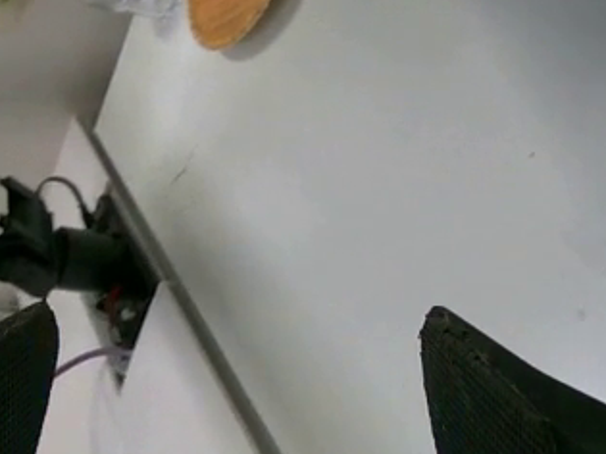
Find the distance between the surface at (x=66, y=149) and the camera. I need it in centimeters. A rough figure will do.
95cm.

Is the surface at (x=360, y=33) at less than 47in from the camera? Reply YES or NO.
YES

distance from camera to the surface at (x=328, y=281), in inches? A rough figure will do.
The surface at (x=328, y=281) sits about 19in away.

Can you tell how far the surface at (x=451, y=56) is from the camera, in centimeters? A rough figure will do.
Depth: 42cm.

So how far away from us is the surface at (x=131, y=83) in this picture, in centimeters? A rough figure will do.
About 83cm from the camera.

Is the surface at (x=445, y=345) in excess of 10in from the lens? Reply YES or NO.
NO

